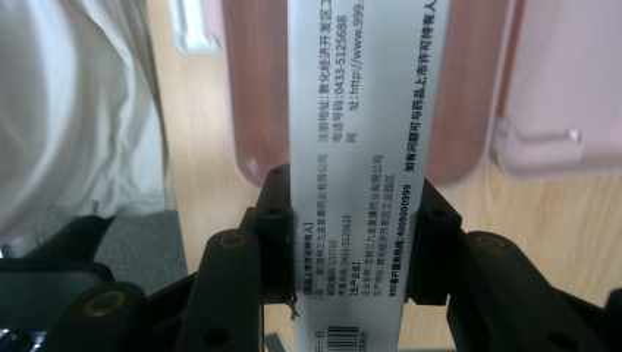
Question: When you look at this photo, can you tell me which of the two, the carton seen at (357, 160) or pixel (194, 255), is positioned farther away from the camera that took it? Tell me briefly.
Answer: Probably pixel (194, 255).

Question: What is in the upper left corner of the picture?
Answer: White cloth

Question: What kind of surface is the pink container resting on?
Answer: It is resting on a light wood-grain surface.

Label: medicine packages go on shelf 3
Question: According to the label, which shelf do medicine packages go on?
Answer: Shelf 3

Question: Which is the closer of the two, pixel (201, 216) or pixel (437, 34)? Answer in a sentence.
Answer: Pixel (437, 34) is closest.

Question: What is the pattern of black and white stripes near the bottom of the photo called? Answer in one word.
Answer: Barcode

